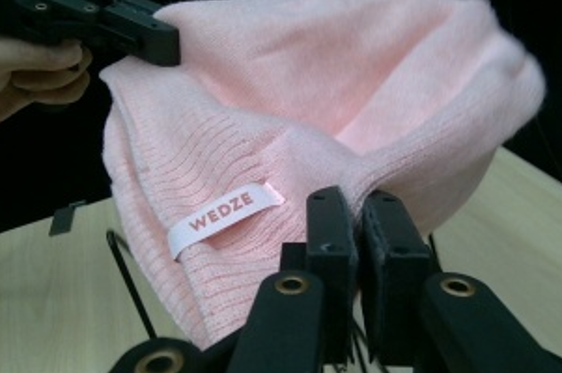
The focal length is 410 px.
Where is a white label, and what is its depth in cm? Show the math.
Pixel: (226, 219)
Edges: (168, 244), (274, 188)
Size in pixels = sqrt((274 - 168)**2 + (244 - 188)**2) = 120 px
Real size ~ 4.3 cm
Depth = focal length * real size / size in pixels = 410 * 4.3 / 120 = 14.7 cm
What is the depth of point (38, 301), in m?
0.38
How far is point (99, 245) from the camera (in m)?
0.43
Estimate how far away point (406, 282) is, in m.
0.07
